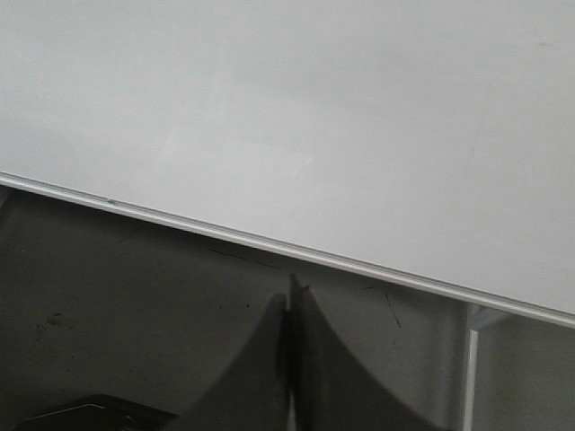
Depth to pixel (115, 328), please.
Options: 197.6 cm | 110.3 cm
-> 110.3 cm
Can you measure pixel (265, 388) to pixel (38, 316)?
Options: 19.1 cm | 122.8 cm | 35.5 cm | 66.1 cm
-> 122.8 cm
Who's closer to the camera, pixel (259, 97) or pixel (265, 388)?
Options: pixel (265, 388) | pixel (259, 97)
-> pixel (265, 388)
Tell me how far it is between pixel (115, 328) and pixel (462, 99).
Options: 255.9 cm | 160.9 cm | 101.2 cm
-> 101.2 cm
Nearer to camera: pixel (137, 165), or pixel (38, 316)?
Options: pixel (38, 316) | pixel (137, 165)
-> pixel (137, 165)
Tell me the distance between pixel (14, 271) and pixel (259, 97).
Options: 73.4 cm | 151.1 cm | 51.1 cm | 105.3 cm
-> 105.3 cm
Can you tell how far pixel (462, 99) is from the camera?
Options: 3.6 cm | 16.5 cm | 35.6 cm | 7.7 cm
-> 35.6 cm
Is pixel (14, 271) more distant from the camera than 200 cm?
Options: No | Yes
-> No
